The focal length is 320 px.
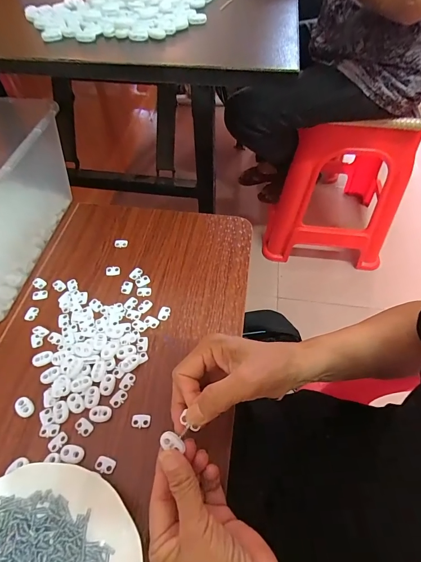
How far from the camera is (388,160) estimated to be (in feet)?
2.682

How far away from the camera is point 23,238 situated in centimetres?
45.6

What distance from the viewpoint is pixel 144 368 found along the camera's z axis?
36.8cm

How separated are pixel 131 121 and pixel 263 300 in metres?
0.962

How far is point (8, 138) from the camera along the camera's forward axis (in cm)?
54.0

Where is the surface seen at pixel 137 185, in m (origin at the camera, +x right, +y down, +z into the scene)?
(-0.139, -0.181, 0.610)

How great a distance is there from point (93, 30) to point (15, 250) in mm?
292

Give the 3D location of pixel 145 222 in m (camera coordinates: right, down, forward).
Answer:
(-0.101, -0.091, 0.502)

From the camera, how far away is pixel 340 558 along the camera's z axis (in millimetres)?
299

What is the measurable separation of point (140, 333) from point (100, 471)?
145 millimetres

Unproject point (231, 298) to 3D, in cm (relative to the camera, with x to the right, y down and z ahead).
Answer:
(2.7, 2.3, 42.4)

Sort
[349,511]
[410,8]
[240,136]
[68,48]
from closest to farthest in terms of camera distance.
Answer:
[349,511] → [68,48] → [410,8] → [240,136]

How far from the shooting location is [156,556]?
0.236 m

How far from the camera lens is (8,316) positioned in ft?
1.334

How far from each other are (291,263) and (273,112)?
51.6cm

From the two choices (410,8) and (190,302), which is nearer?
(190,302)

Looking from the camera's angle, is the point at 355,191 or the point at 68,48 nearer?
the point at 68,48

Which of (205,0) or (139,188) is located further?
(139,188)

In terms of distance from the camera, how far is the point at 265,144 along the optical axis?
0.828 meters

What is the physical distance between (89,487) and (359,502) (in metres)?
0.266

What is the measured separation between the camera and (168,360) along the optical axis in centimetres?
37.5

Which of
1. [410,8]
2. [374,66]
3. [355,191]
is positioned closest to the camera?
[410,8]

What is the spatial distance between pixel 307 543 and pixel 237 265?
1.037 ft
